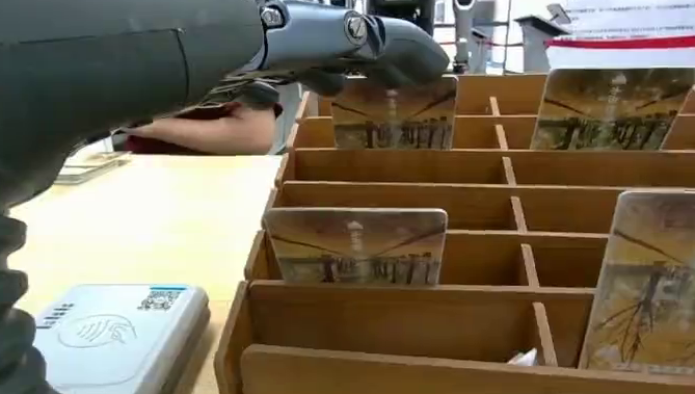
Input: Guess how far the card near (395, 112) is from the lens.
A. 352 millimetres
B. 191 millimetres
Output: B
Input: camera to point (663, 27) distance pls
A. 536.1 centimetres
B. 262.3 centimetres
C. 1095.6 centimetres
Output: A
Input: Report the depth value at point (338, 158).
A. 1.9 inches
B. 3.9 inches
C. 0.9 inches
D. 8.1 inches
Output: D
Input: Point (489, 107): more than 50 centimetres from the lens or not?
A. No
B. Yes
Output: A
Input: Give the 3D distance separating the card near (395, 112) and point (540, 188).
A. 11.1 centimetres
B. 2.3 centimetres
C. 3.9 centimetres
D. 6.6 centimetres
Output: D
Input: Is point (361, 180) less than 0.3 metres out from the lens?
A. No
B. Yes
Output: B
